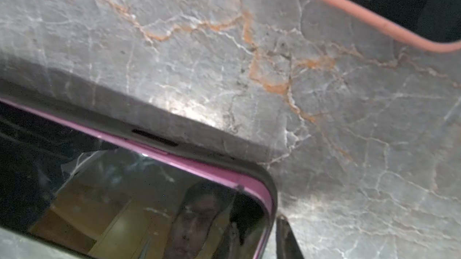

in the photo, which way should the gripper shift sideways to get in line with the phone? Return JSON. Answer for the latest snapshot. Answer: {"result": "left"}
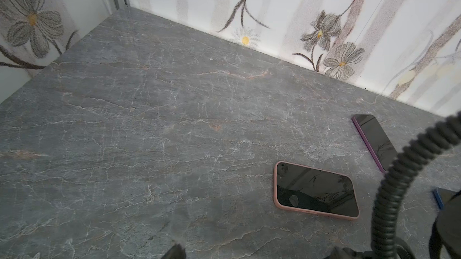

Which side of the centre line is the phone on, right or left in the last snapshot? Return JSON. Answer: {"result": "right"}
